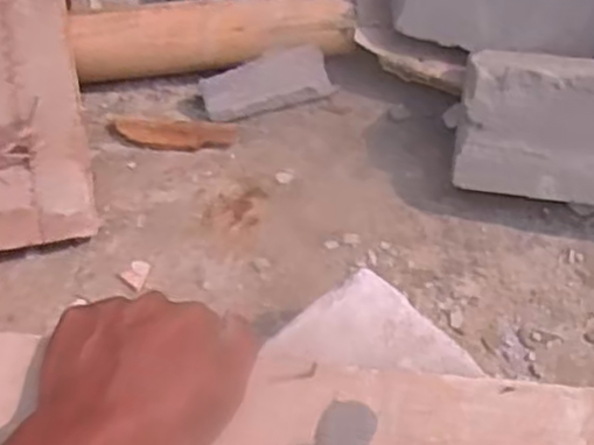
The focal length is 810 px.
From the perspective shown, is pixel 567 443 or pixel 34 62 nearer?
pixel 567 443

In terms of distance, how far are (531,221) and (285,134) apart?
21.9 cm

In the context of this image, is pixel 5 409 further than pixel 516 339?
No

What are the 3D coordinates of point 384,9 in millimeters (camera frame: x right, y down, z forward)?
(74, -182, 705)

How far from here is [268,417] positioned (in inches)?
18.38

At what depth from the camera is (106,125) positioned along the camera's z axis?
27.51 inches

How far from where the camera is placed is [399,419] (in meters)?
0.475

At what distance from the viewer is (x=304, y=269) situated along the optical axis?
0.660 metres

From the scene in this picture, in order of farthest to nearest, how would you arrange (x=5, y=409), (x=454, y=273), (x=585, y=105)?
(x=454, y=273)
(x=585, y=105)
(x=5, y=409)

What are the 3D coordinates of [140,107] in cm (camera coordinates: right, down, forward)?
(-13.8, -10.1, 71.4)

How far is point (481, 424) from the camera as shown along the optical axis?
480mm

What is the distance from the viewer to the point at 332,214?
675 millimetres

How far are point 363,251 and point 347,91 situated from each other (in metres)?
0.157

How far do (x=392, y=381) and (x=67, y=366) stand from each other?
18.8 cm

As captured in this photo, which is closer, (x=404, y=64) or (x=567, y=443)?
(x=567, y=443)

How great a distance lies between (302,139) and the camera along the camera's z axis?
0.702 m

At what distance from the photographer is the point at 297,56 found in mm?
693

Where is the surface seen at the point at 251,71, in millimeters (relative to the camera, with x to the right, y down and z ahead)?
(-39, -128, 692)

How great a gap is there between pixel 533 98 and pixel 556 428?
24.8cm

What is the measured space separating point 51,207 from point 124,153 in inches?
3.66

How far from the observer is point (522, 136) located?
2.041 feet

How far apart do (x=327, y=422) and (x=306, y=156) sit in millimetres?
284

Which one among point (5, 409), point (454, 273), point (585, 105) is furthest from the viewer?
point (454, 273)
